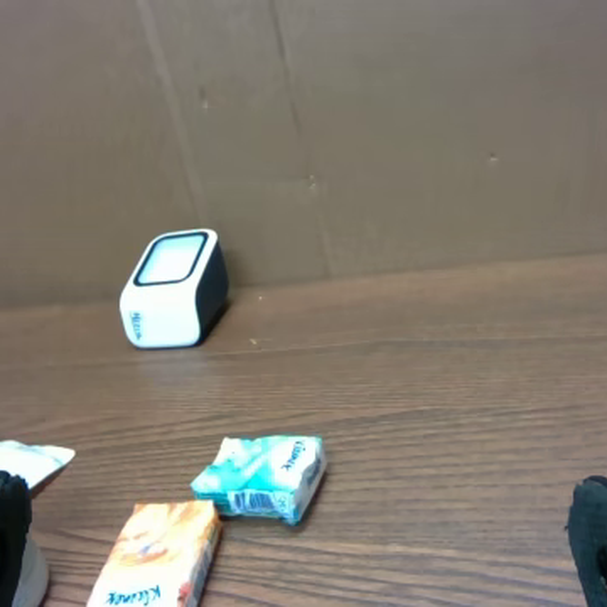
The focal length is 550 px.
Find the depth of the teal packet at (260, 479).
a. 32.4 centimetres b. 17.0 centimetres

a.

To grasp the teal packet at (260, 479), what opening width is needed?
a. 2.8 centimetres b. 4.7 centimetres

b.

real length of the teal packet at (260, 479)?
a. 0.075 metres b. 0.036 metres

a.

